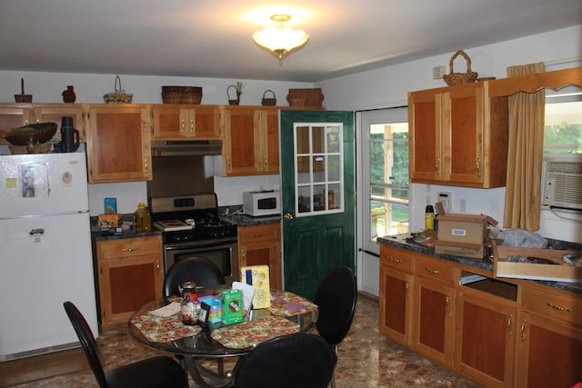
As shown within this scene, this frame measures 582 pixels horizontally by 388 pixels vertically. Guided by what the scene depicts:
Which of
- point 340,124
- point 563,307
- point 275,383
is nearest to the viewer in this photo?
point 275,383

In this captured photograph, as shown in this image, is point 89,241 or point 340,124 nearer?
point 89,241

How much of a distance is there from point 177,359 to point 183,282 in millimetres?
552

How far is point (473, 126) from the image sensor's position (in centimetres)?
351

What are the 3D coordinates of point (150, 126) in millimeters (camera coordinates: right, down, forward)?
(-1385, -663, 4812)

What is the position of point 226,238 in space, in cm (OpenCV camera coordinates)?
(-64, 45, 489)

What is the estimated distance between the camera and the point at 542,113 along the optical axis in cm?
332

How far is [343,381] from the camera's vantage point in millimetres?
3502

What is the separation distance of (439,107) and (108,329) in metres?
3.52

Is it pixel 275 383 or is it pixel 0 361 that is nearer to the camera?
pixel 275 383

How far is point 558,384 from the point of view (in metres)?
2.78

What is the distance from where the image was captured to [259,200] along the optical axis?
5.27 metres

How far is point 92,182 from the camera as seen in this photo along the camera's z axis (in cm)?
465

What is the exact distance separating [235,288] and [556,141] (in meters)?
2.41

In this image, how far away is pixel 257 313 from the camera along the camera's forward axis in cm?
274

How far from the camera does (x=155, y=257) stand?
15.3 feet

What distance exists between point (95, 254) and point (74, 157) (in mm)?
1012

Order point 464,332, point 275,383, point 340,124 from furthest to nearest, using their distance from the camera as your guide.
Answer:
point 340,124
point 464,332
point 275,383

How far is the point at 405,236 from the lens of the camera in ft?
13.4

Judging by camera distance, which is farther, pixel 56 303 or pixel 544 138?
pixel 56 303

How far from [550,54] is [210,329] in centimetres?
287

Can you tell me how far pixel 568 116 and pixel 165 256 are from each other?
3562 mm

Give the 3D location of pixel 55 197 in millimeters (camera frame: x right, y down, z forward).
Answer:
(-1945, 30, 4039)
